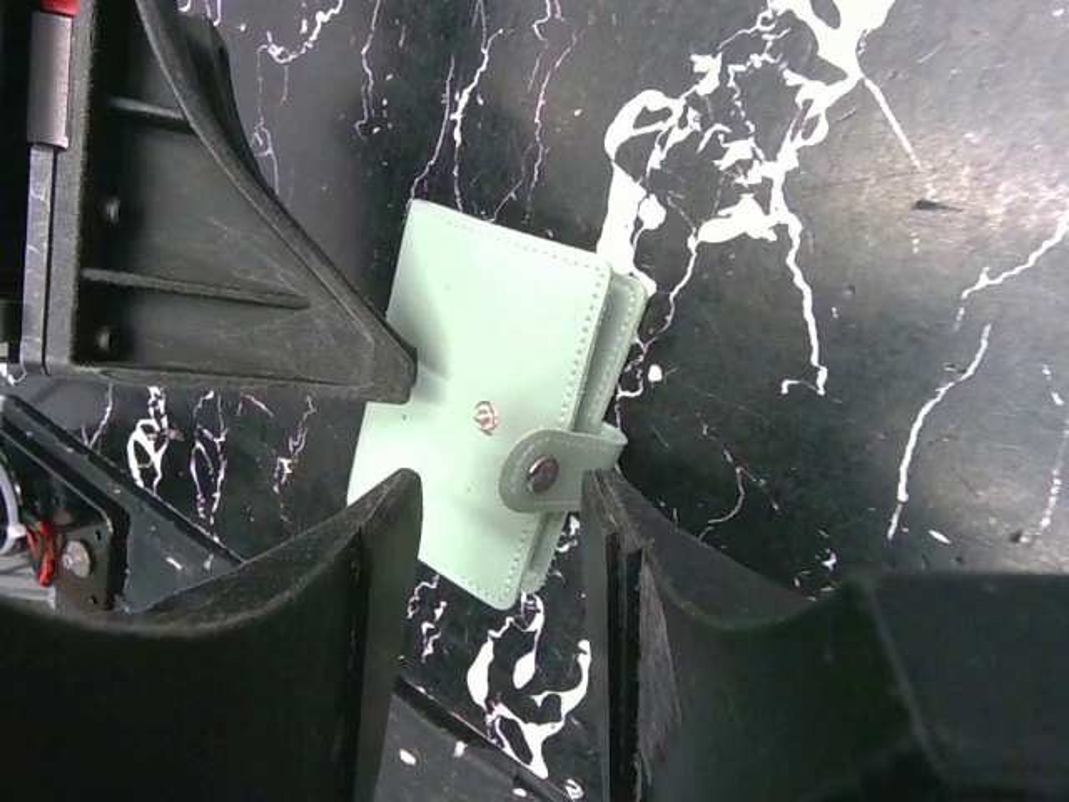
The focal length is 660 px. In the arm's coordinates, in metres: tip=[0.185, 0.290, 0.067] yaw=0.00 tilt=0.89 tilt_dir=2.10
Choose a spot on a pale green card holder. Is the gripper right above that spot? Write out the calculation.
Pale green card holder: at (521, 324)
Where the gripper would land: (536, 467)
Gap right in the picture ≈ -0.013 m
Gap up in the picture ≈ 0.034 m
Picture right, in the arm's axes = (cos(yaw), sin(yaw)) = (cos(0.00), sin(0.00)) = (1.000, 0.000)
Picture up, in the arm's axes = (-sin(yaw), cos(yaw)) = (0.000, 1.000)
Move = gap right × picture right + gap up × picture up = -0.013 × (1.000, 0.000) + 0.034 × (0.000, 1.000) = (-0.013, 0.034) m
Target = tip + move = (0.185, 0.290) + (-0.013, 0.034) = (0.172, 0.324) m
Length of the move = √((-0.013)² + 0.034²) = 0.036 m
Lined up (within 0.02 m)? 0.036 ≥ 0.02, so no
